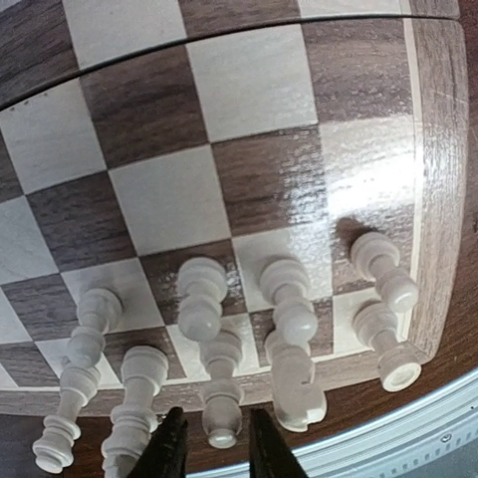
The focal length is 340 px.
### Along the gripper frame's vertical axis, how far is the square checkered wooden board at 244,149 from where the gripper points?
7.4 centimetres up.

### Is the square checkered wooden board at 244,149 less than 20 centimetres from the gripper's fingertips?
Yep.

